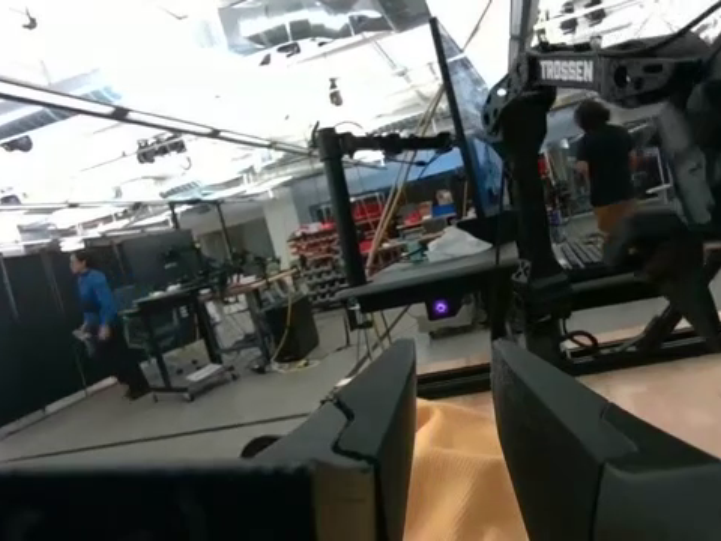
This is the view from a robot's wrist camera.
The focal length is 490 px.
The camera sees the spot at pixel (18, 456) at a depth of 3.896 meters.
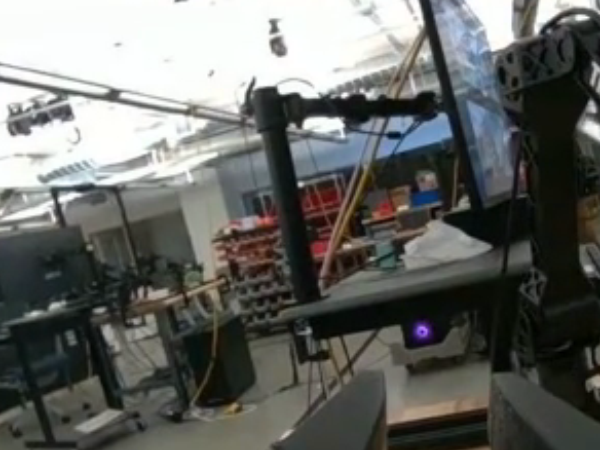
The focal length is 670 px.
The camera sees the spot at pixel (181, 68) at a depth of 5.375 meters.
